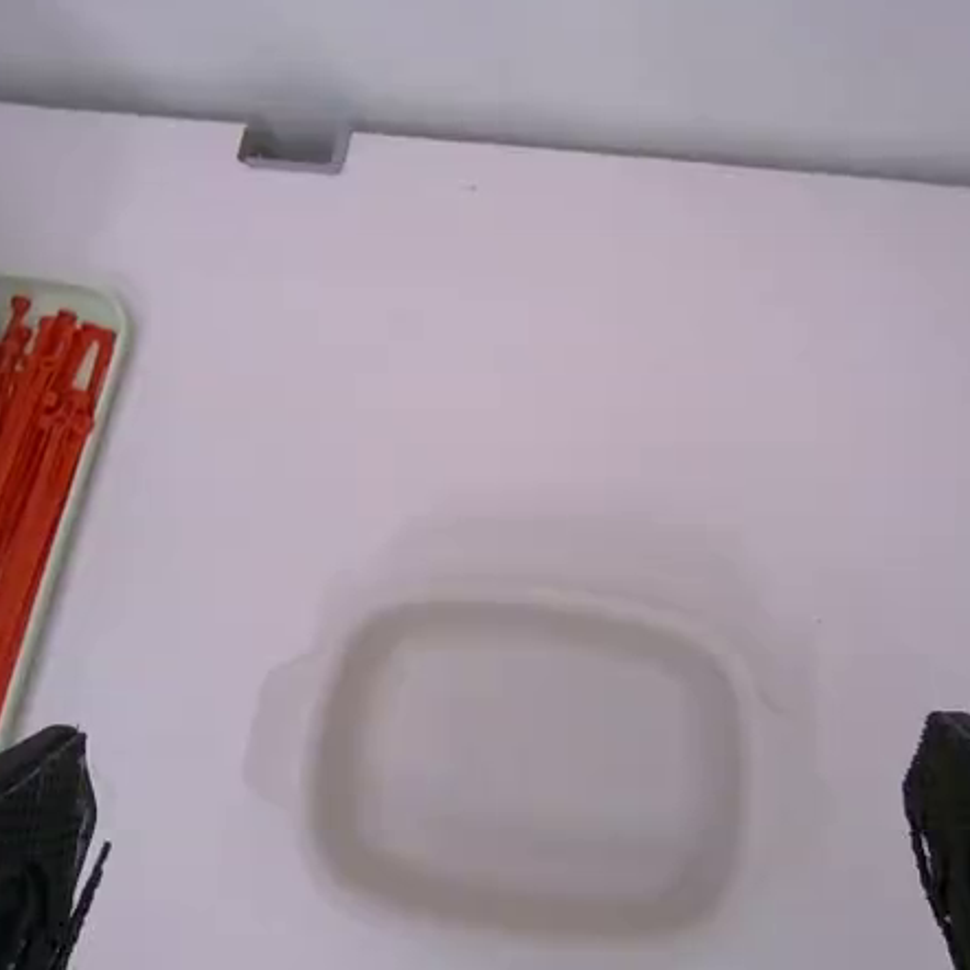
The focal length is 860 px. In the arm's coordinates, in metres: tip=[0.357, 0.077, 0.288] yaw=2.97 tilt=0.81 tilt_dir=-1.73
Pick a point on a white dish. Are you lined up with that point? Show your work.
White dish: at (532, 760)
Going straight down, the gripper lands at: (522, 771)
Offset right in the picture ≈ 0.004 m
Offset up in the picture ≈ 0.005 m
Picture right, in the arm's axes = (cos(yaw), sin(yaw)) = (cos(2.97), sin(2.97)) = (-0.985, 0.171)
Picture up, in the arm's axes = (-sin(yaw), cos(yaw)) = (-0.171, -0.985)
Move = offset right × picture right + offset up × picture up = 0.004 × (-0.985, 0.171) + 0.005 × (-0.171, -0.985) = (-0.005, -0.004) m
Goal = tip + move = (0.357, 0.077) + (-0.005, -0.004) = (0.352, 0.073) m
Distance to move = √((-0.005)² + (-0.004)²) = 0.006 m
Lined up (within 0.02 m)? 0.006 < 0.02, so yes
